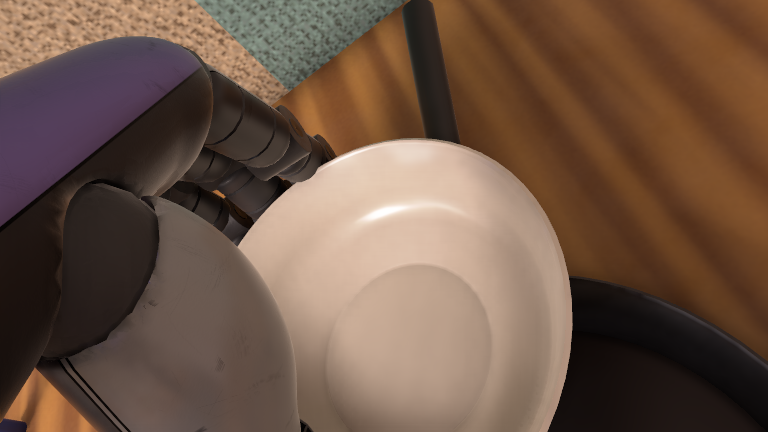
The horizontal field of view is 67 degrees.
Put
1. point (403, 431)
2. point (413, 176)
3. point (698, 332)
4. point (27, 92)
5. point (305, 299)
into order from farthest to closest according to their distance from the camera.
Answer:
point (305, 299) → point (413, 176) → point (403, 431) → point (698, 332) → point (27, 92)

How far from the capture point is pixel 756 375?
22.5 cm

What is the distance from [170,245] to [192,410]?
0.038m

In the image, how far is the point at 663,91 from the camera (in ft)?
1.130

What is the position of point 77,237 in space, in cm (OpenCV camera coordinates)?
(-6.0, 0.4, 11.4)

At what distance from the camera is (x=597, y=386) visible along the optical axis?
0.937ft

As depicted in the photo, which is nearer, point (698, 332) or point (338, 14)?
point (698, 332)

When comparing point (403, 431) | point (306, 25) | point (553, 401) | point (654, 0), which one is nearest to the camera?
point (553, 401)

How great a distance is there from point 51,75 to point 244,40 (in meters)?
0.373

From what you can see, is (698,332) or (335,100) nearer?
(698,332)

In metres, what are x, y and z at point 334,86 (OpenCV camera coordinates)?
(-0.044, -0.114, 0.509)

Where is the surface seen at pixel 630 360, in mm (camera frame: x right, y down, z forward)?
(121, 71, 283)

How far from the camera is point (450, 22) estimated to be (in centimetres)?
46.8

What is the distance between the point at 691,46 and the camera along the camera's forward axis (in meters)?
0.348

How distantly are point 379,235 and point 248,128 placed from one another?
10.8 centimetres

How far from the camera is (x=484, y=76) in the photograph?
0.423m

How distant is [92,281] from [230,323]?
0.031m

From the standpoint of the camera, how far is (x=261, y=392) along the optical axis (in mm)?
140

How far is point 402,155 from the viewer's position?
29.1 cm

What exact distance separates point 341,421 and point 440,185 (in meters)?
0.129

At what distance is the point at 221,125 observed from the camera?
0.224m
